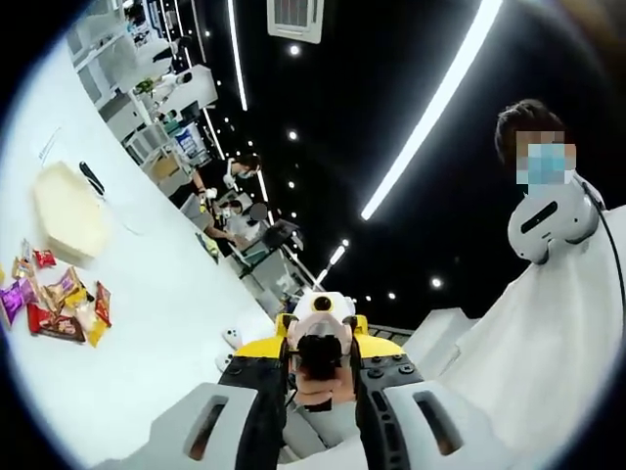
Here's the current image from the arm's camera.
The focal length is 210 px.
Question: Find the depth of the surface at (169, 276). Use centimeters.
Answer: 52.4

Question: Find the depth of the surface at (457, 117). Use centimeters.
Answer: 139.5

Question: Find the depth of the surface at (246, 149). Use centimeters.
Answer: 519.5

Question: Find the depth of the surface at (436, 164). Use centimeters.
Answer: 195.7

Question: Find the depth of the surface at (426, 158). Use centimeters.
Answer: 200.8

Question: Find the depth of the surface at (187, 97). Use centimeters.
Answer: 330.5

